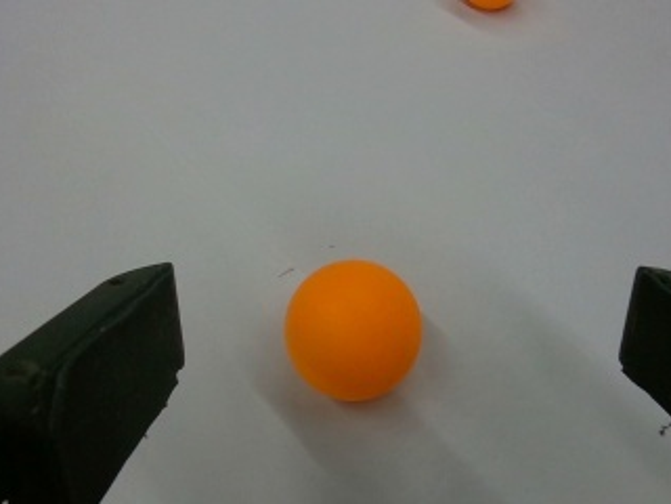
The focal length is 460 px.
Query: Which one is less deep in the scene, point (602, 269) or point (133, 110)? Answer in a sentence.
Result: From the camera's viewpoint, the closer of point (602, 269) and point (133, 110) is point (602, 269).
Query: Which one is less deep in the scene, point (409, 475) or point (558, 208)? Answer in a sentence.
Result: From the camera's viewpoint, the closer of point (409, 475) and point (558, 208) is point (409, 475).
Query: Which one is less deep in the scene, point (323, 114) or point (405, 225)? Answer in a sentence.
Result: From the camera's viewpoint, the closer of point (323, 114) and point (405, 225) is point (405, 225).
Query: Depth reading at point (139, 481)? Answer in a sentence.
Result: The camera depth at point (139, 481) is 12.8 cm.
